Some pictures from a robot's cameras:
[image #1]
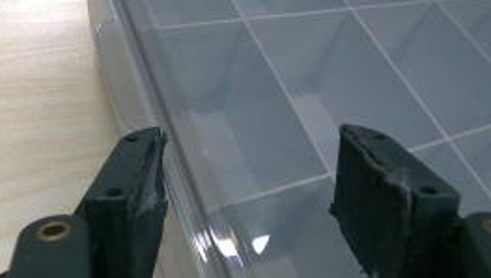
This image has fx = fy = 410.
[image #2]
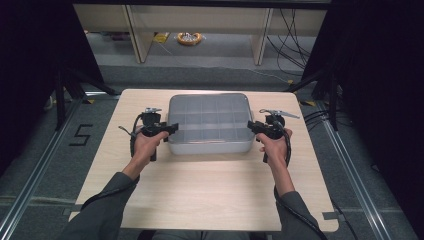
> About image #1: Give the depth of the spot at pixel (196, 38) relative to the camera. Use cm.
15.0cm.
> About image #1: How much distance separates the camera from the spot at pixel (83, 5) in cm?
23.1cm.
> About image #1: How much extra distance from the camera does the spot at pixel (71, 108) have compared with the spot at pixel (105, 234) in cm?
12.4cm.
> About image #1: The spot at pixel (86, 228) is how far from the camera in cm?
6.6cm.
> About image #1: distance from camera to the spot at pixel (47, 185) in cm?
17.2cm.
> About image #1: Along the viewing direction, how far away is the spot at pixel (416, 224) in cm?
7.3cm.
